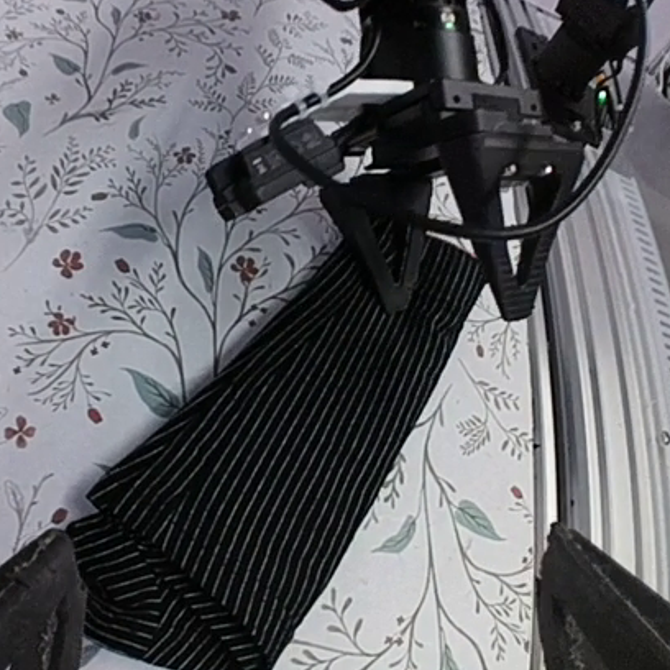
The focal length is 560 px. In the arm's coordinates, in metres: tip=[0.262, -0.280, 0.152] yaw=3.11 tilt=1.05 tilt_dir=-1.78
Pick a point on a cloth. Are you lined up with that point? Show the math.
Cloth: at (224, 526)
Where the gripper would land if it went straight down: (218, 588)
Gap right in the picture ≈ 0.001 m
Gap up in the picture ≈ 0.026 m
Picture right, in the arm's axes = (cos(yaw), sin(yaw)) = (cos(3.11), sin(3.11)) = (-1.000, 0.032)
Picture up, in the arm's axes = (-sin(yaw), cos(yaw)) = (-0.032, -1.000)
Move = gap right · picture right + gap up · picture up = 0.001 · (-1.000, 0.032) + 0.026 · (-0.032, -1.000) = (-0.002, -0.026) m
New position = tip + move = (0.262, -0.280) + (-0.002, -0.026) = (0.260, -0.306) m
Length of the move = √((-0.002)² + (-0.026)²) = 0.026 m
Lined up (within 0.02 m)? 0.026 ≥ 0.02, so no
